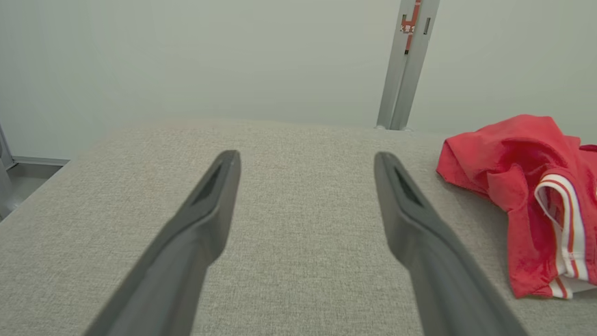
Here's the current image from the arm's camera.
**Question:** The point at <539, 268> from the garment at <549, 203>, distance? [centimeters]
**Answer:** 5.1 cm

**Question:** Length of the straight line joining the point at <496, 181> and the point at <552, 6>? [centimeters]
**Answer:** 64.3 cm

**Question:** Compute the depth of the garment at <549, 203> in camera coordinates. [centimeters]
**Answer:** 24.4 cm

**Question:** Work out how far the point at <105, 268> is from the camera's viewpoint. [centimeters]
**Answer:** 25.5 cm

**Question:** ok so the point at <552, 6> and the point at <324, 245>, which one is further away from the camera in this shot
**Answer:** The point at <552, 6>

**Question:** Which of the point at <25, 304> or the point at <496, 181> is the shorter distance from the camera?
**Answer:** The point at <25, 304>

